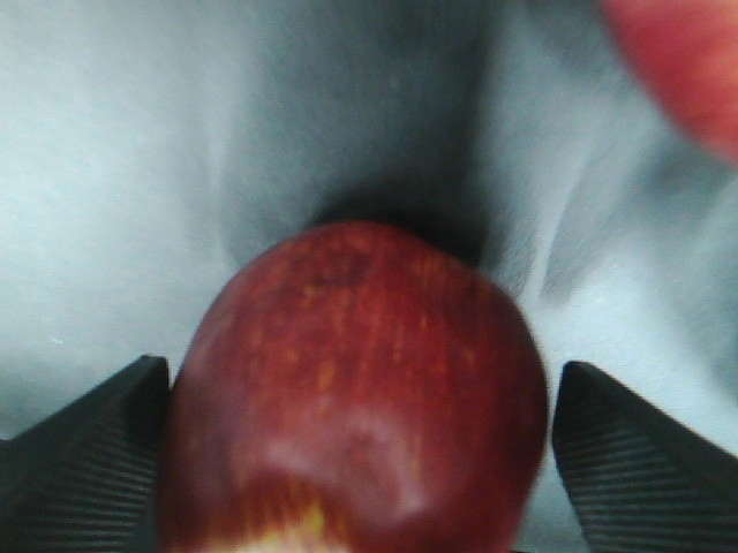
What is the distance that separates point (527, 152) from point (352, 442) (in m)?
0.07

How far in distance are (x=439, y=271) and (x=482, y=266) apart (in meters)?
0.04

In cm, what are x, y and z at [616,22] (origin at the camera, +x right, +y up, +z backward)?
(3.3, 3.1, -7.7)

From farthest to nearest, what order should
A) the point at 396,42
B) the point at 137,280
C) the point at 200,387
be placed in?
the point at 137,280
the point at 396,42
the point at 200,387

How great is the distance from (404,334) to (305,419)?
0.071 ft

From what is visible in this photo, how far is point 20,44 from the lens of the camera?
12.7 centimetres

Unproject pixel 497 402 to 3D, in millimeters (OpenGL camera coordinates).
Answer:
(21, -24, -94)

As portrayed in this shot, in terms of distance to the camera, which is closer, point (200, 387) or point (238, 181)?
point (200, 387)

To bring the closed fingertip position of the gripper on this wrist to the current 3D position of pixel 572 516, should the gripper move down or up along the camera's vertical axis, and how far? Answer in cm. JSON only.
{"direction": "down", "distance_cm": 5.7}

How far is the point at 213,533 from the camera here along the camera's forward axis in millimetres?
81

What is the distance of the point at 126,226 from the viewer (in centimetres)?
15.1

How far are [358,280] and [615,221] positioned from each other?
6.6 centimetres

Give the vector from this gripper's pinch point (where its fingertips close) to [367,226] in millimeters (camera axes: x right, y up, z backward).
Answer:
(-1, 36, 0)

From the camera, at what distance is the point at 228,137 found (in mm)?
133

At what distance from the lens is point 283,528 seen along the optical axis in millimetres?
79

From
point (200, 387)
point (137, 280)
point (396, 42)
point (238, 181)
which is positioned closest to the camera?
point (200, 387)

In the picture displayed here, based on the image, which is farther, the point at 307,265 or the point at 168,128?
the point at 168,128

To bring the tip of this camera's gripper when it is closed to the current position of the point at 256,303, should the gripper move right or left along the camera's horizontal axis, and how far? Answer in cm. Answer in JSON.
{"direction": "left", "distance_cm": 2.0}

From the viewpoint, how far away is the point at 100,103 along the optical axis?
5.20 inches

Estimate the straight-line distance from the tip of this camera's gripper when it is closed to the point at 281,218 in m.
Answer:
0.05

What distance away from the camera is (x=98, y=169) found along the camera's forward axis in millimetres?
142

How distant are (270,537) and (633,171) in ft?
0.33

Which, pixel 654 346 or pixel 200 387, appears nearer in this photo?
pixel 200 387

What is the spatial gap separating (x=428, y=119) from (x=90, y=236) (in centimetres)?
9.5

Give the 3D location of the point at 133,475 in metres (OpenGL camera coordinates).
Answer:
(-0.040, -0.037, -0.099)

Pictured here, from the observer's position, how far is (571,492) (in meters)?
0.11

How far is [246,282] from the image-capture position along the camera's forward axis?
10.9cm
